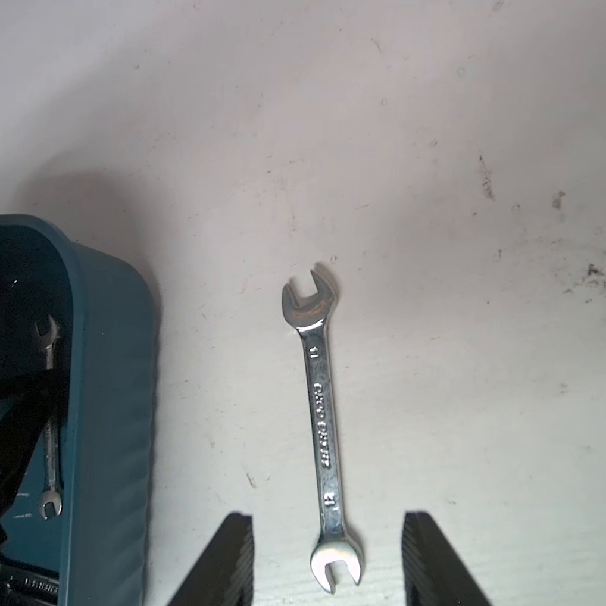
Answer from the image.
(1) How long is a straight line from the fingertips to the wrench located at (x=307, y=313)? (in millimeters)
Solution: 128 millimeters
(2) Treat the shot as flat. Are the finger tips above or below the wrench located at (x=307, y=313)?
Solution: below
